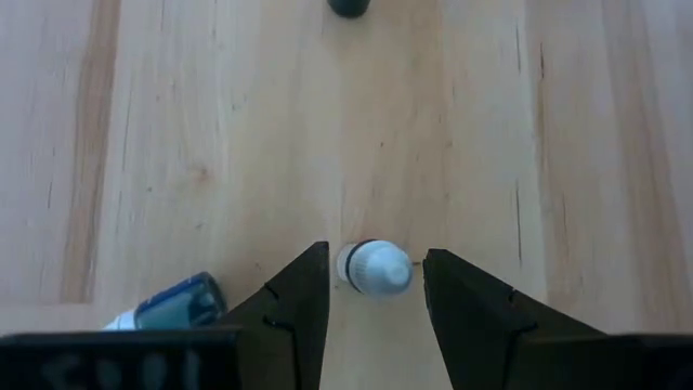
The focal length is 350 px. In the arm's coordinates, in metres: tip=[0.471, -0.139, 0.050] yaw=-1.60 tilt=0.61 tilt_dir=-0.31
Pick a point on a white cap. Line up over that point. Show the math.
White cap: at (378, 267)
Spot straight below the gripper: (382, 259)
Gap right in the picture ≈ -0.003 m
Gap up in the picture ≈ -0.003 m
Picture right, in the arm's axes = (cos(yaw), sin(yaw)) = (cos(-1.60), sin(-1.60)) = (-0.029, -1.000)
Picture up, in the arm's axes = (-sin(yaw), cos(yaw)) = (1.000, -0.029)
Move = gap right · picture right + gap up · picture up = -0.003 · (-0.029, -1.000) + (-0.003) · (1.000, -0.029) = (-0.003, 0.003) m
Goal = tip + move = (0.471, -0.139) + (-0.003, 0.003) = (0.468, -0.136) m
Distance to move = √((-0.003)² + 0.003²) = 0.004 m
Lined up to begin with (within 0.02 m)? 0.004 < 0.02, so yes
